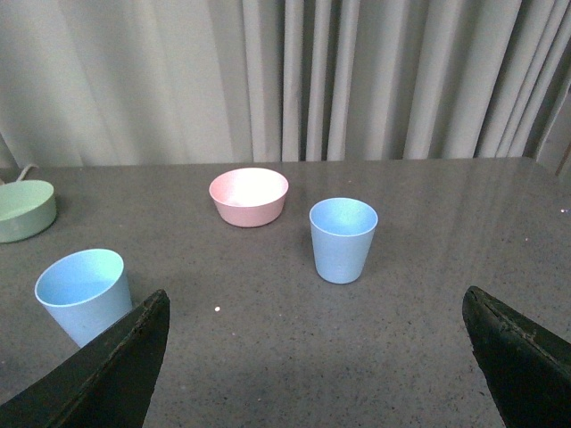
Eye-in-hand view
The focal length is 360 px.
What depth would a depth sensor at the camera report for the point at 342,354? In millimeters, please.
345
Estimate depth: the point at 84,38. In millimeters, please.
593
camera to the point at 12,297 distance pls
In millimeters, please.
417
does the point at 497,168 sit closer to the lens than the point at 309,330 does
No.
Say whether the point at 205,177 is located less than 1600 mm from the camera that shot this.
Yes.
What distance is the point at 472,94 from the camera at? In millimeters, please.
646
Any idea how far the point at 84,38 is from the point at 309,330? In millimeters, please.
598
